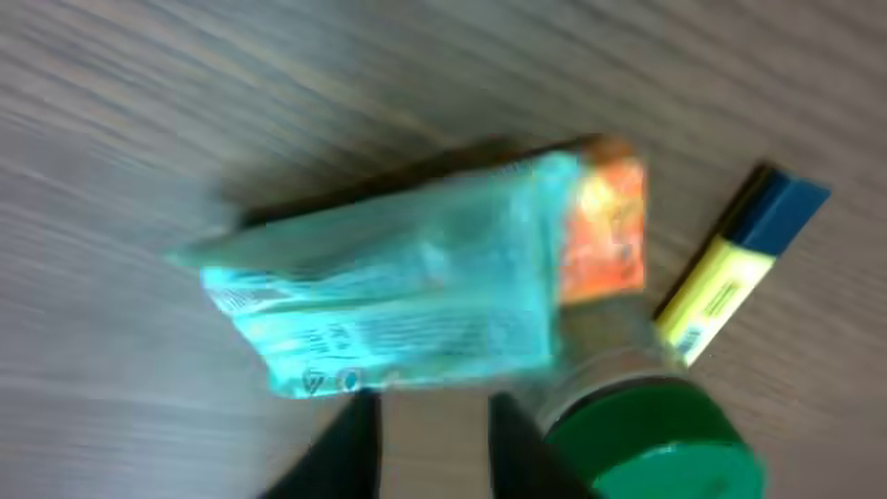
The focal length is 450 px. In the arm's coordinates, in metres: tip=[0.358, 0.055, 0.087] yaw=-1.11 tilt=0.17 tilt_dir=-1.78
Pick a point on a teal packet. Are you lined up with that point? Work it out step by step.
Teal packet: pixel (385, 291)
Going straight down, the gripper lands at: (416, 267)
Gap right in the picture: about -0.010 m
Gap up in the picture: about -0.011 m
Picture right, in the arm's axes = (cos(yaw), sin(yaw)) = (cos(-1.11), sin(-1.11)) = (0.445, -0.896)
Picture up, in the arm's axes = (-sin(yaw), cos(yaw)) = (0.896, 0.445)
Move = gap right * picture right + gap up * picture up = -0.010 * (0.445, -0.896) + (-0.011) * (0.896, 0.445) = (-0.014, 0.004) m
Goal = tip + move = (0.358, 0.055) + (-0.014, 0.004) = (0.344, 0.059) m
Distance to move = sqrt((-0.014)^2 + 0.004^2) = 0.015 m
Lined up (within 0.02 m)? 0.015 < 0.02, so yes
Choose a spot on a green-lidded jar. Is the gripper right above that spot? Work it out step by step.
Green-lidded jar: pixel (642, 434)
Going straight down, the gripper lands at: (416, 267)
Gap right in the picture: about 0.066 m
Gap up in the picture: about -0.042 m
Picture right, in the arm's axes = (cos(yaw), sin(yaw)) = (cos(-1.11), sin(-1.11)) = (0.445, -0.896)
Picture up, in the arm's axes = (-sin(yaw), cos(yaw)) = (0.896, 0.445)
Move = gap right * picture right + gap up * picture up = 0.066 * (0.445, -0.896) + (-0.042) * (0.896, 0.445) = (-0.008, -0.078) m
Goal = tip + move = (0.358, 0.055) + (-0.008, -0.078) = (0.350, -0.023) m
Distance to move = sqrt((-0.008)^2 + (-0.078)^2) = 0.078 m
Lined up (within 0.02 m)? 0.078 >= 0.02, so no
